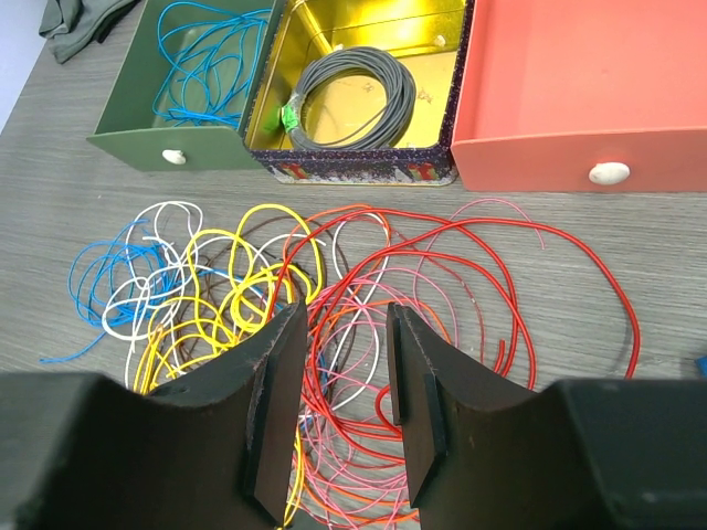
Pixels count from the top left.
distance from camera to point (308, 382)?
The camera is 30.3 centimetres from point (308, 382).
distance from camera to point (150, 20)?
The camera is 47.3 centimetres from point (150, 20).
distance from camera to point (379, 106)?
The camera is 37.6 centimetres from point (379, 106).
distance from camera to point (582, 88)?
The camera is 31.6 centimetres from point (582, 88).
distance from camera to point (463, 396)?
The camera is 7.0 centimetres from point (463, 396).
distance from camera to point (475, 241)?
The camera is 31.0 centimetres from point (475, 241).
